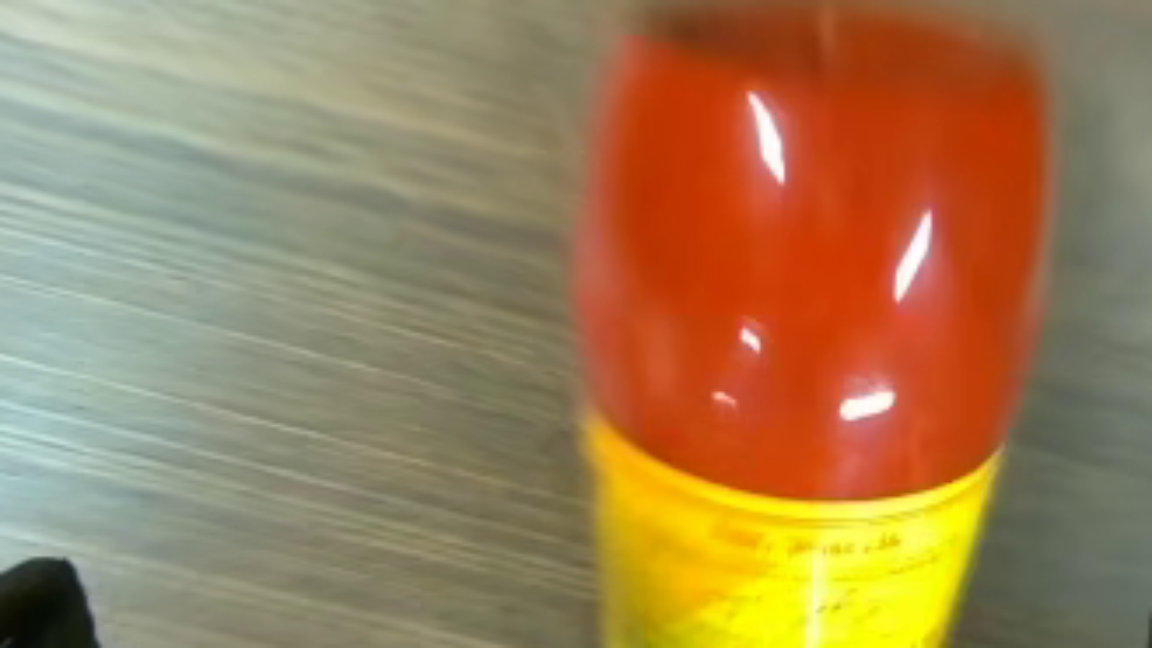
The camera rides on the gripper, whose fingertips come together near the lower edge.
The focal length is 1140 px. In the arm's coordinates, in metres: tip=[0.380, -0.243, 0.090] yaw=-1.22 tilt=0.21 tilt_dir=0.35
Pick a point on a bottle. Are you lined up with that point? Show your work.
Bottle: at (810, 239)
Where the gripper would land: (641, 389)
Offset right in the image ≈ 0.020 m
Offset up in the image ≈ 0.022 m
Image right, in the arm's axes = (cos(yaw), sin(yaw)) = (cos(-1.22), sin(-1.22)) = (0.344, -0.939)
Image up, in the arm's axes = (-sin(yaw), cos(yaw)) = (0.939, 0.344)
Move = offset right * image right + offset up * image up = 0.020 * (0.344, -0.939) + 0.022 * (0.939, 0.344) = (0.028, -0.011) m
New position = tip + move = (0.380, -0.243) + (0.028, -0.011) = (0.408, -0.254) m
Distance to move = sqrt(0.028^2 + (-0.011)^2) = 0.030 m
Lined up (within 0.02 m)? 0.030 >= 0.02, so no
